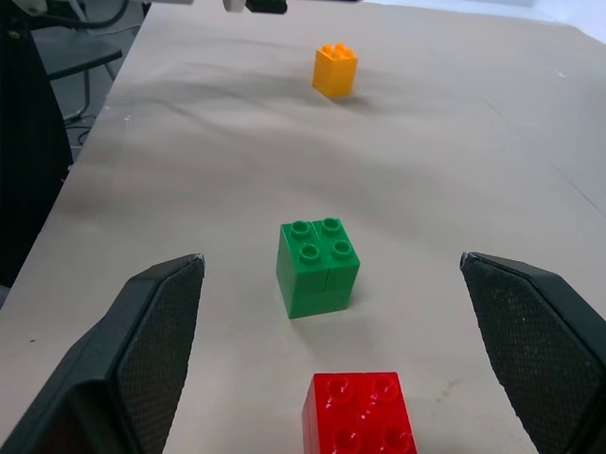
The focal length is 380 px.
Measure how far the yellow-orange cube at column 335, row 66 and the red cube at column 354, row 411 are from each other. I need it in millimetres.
303
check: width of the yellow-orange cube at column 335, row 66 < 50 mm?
yes
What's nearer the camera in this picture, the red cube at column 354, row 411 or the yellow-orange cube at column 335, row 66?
red cube
